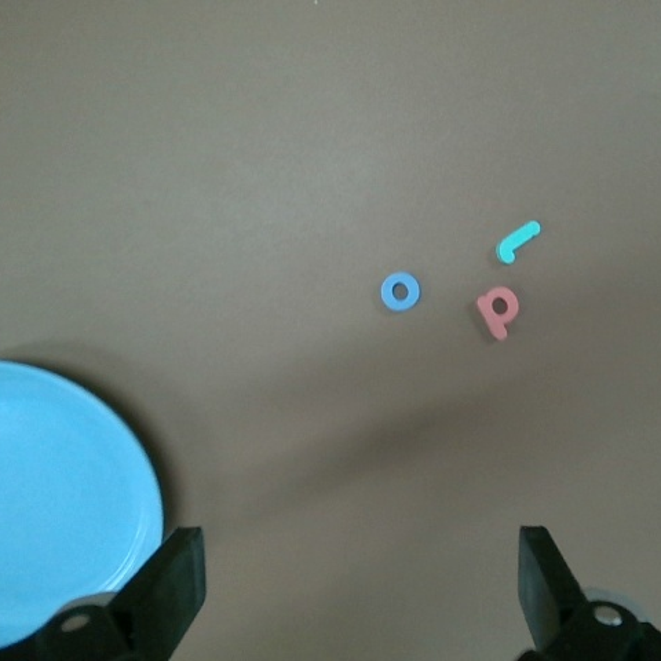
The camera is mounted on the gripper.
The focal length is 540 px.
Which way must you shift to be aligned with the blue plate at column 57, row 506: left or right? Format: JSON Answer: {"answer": "left"}
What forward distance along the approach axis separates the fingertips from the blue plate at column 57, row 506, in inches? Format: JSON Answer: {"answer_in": 6.7}
